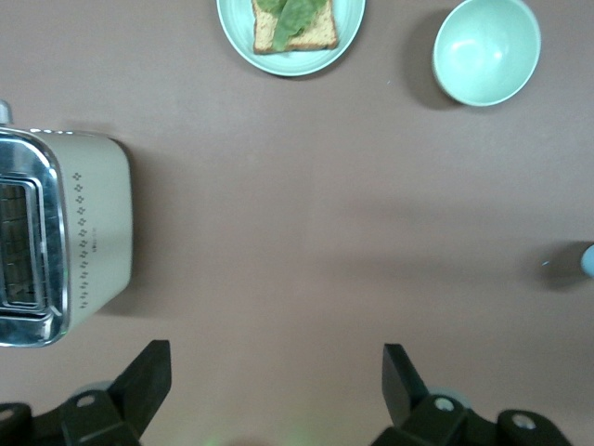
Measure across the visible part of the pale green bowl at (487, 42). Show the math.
Real span ≈ 13.3 cm
Edge pixels: (433, 52), (539, 52)
Span in pixels = 539 - 433 = 106 px
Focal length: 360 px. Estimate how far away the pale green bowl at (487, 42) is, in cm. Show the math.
Depth = focal length × real span / span in pixels = 360 × 13.3 / 106 = 45.2 cm
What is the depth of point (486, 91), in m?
0.502
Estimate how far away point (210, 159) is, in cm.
54.6
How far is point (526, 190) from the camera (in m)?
0.551
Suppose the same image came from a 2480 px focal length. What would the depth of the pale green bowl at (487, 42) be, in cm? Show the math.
Depth = focal length × real span / span in pixels = 2480 × 13.3 / 106 = 311.2 cm
